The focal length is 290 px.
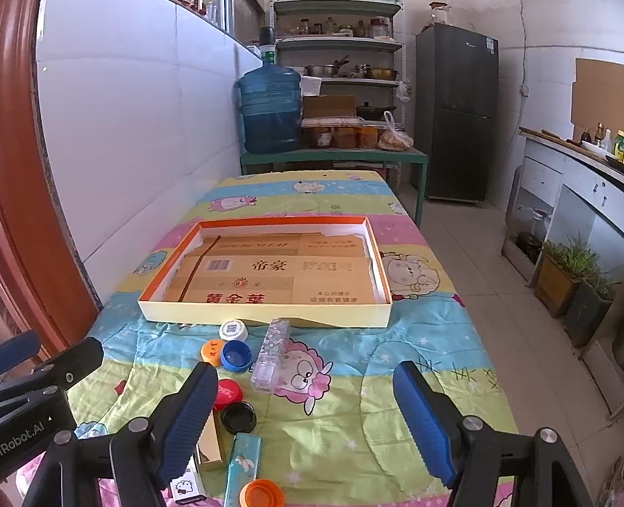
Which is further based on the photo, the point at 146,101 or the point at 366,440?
the point at 146,101

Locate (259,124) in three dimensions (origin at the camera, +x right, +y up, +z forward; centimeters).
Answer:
(-22.2, 56.7, 115.1)

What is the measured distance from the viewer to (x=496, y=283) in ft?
4.002

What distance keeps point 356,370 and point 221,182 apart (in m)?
0.771

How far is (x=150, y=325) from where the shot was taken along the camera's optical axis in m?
0.311

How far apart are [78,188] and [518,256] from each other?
1766mm

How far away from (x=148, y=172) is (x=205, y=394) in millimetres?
526

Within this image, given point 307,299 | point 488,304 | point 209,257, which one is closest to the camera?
point 307,299

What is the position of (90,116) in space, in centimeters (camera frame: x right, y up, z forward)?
(-32.3, 21.8, 29.5)

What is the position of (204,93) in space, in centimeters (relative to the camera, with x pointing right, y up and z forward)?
(-31.9, 49.6, 73.3)

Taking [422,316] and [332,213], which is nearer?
[422,316]

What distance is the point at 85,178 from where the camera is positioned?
12.09 inches

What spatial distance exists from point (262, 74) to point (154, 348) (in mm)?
1137

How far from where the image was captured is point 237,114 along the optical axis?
3.608 feet

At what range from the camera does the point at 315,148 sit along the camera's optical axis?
3.997 ft

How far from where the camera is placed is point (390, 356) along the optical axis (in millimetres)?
269

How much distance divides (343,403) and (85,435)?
0.853ft

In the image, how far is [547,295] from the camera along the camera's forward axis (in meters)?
1.006

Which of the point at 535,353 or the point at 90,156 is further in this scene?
the point at 535,353

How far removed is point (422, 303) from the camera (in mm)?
337

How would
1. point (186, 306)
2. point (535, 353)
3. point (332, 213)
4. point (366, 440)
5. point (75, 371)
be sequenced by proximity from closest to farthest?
point (75, 371)
point (366, 440)
point (186, 306)
point (332, 213)
point (535, 353)

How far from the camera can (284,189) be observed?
743 millimetres

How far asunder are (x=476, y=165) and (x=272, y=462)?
95.83 inches
